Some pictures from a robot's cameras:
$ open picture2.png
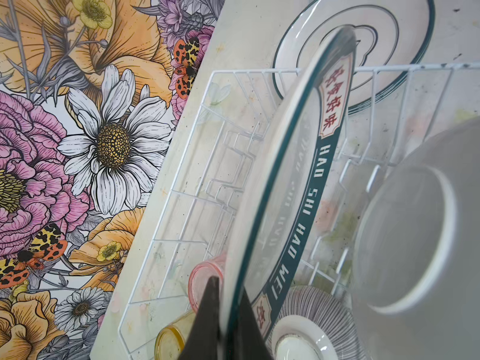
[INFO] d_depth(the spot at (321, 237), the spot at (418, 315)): 16.7 centimeters
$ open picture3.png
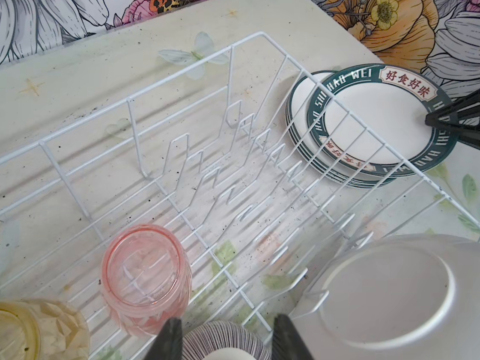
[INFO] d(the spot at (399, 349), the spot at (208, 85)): 39.2 centimeters
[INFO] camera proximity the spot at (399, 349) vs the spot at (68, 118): the spot at (399, 349)
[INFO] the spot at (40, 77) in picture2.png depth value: 33.9 centimeters
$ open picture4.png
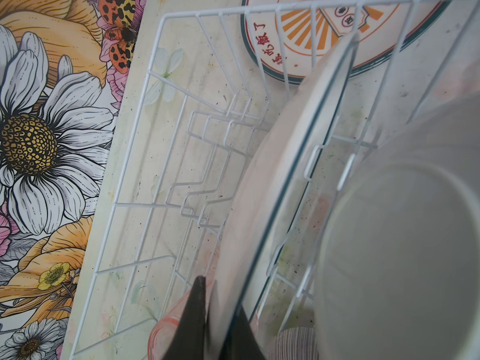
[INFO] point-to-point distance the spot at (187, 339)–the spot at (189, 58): 35.9 centimeters
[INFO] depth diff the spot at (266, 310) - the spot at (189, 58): -7.1 centimeters
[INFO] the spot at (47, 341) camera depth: 45.2 centimeters
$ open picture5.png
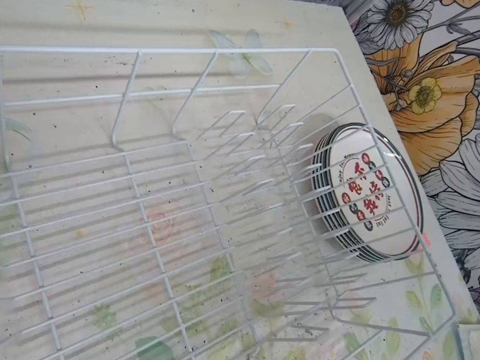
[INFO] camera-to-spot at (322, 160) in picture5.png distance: 50.0 centimeters
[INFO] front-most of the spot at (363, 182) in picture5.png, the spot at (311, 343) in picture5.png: the spot at (311, 343) in picture5.png
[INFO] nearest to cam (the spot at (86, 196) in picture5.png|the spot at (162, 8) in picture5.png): the spot at (86, 196) in picture5.png
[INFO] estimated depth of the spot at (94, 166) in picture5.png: 33.4 centimeters
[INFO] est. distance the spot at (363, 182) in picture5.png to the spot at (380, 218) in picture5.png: 5.7 centimeters
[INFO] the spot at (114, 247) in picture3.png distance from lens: 21.4 centimeters
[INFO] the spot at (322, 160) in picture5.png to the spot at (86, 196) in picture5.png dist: 32.6 centimeters
